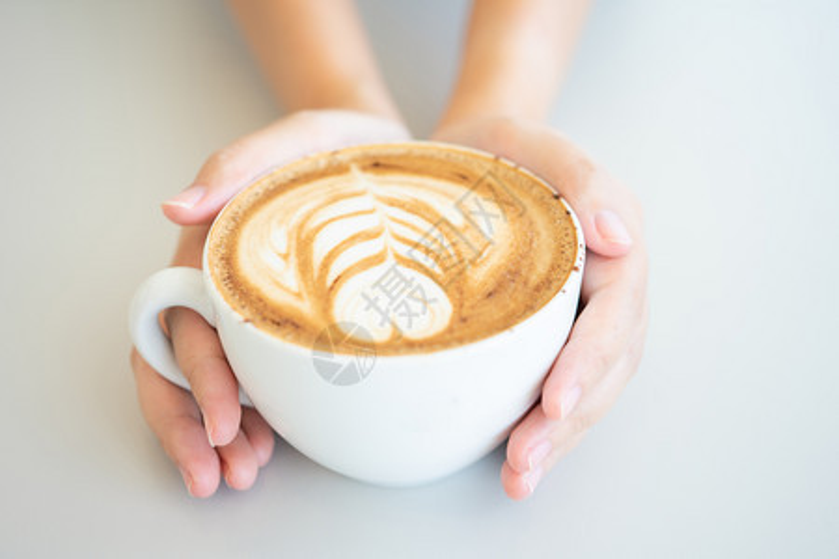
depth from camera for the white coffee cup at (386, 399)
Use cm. 36.6 centimeters.
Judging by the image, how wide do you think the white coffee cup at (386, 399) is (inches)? 4.1 inches.
